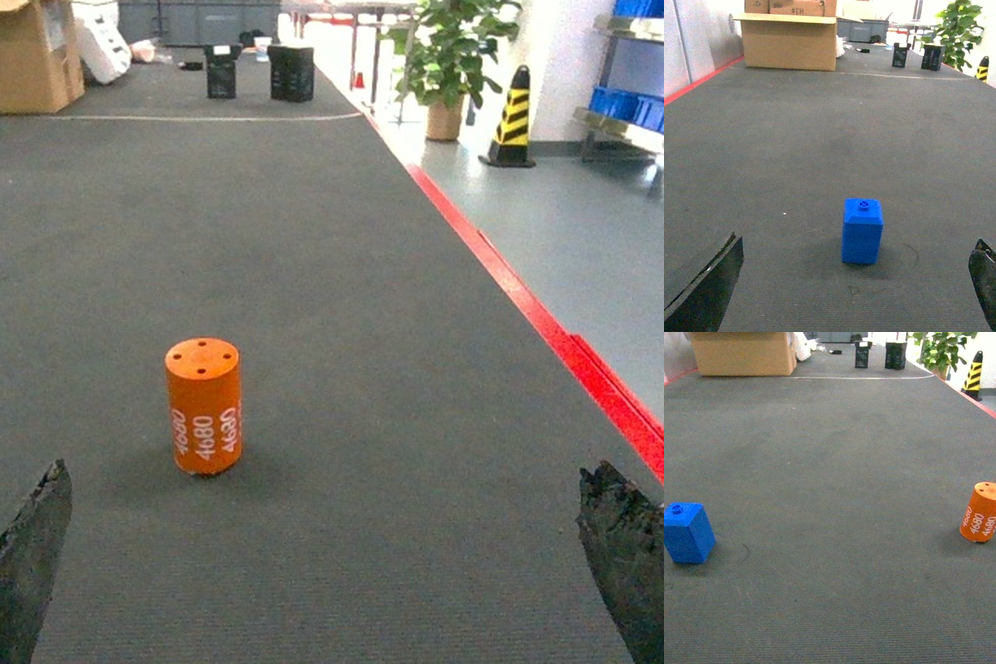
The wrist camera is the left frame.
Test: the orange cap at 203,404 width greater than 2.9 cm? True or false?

true

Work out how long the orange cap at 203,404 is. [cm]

8.8 cm

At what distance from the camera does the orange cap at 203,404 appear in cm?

36.4 cm

